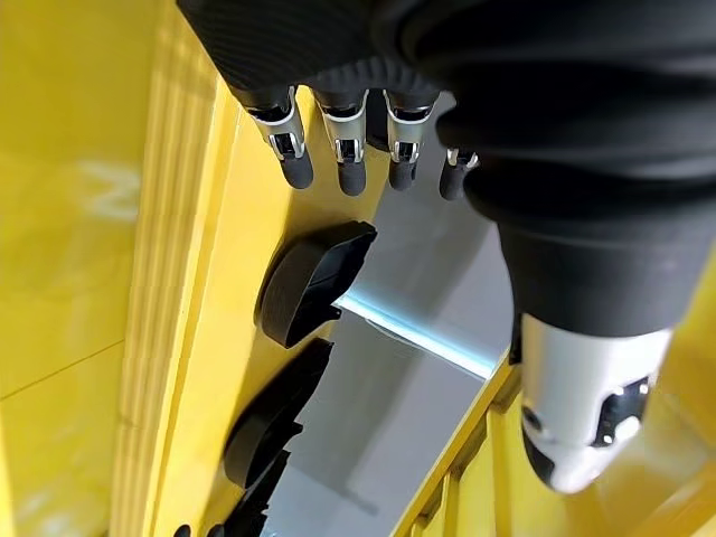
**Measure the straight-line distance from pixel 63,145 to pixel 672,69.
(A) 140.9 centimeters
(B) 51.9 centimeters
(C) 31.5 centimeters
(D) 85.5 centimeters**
(C)

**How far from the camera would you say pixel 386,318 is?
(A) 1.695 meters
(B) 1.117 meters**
(B)

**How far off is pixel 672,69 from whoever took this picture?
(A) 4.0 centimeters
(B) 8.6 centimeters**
(A)

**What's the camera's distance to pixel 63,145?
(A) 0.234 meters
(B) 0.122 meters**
(A)

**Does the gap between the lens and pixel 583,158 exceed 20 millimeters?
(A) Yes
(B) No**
(A)

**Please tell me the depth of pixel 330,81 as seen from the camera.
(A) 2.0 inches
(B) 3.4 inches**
(B)

